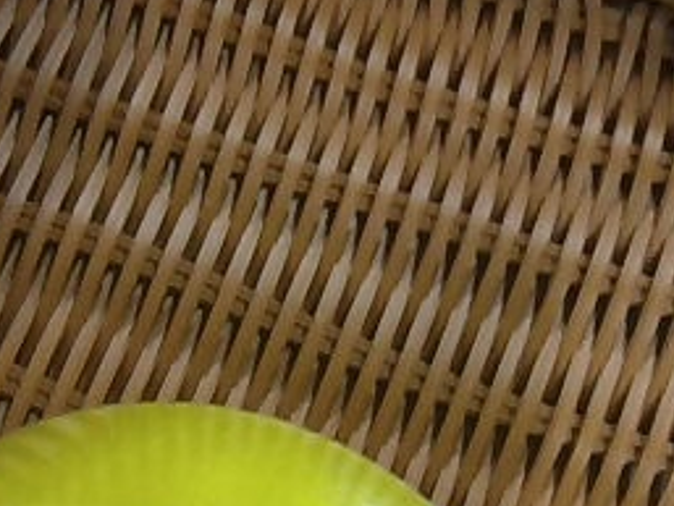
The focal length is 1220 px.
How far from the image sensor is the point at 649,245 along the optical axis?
0.205 m

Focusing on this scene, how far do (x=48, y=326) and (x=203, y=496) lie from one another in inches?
3.24

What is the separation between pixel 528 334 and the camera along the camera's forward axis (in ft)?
0.669

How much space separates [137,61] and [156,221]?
29mm

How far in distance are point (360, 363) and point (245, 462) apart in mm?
66

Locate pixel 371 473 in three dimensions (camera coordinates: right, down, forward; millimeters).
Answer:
(4, 28, 155)

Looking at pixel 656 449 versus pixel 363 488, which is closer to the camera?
pixel 363 488

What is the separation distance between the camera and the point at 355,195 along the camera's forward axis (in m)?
0.205

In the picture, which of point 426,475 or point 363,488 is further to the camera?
point 426,475

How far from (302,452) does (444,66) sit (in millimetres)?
83

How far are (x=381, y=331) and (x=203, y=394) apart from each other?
1.22 inches

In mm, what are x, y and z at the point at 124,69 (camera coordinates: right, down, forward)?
(-36, -31, 209)

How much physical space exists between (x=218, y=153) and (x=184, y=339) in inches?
1.24

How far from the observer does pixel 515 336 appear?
20.3 cm

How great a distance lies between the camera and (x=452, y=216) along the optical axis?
0.204 m

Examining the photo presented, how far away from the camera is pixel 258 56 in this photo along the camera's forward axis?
0.211 meters

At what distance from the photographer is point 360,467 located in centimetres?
15.5

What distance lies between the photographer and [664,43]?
0.679 feet

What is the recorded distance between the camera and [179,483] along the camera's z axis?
0.430 feet

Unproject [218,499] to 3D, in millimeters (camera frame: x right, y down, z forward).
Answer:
(-12, 26, 129)
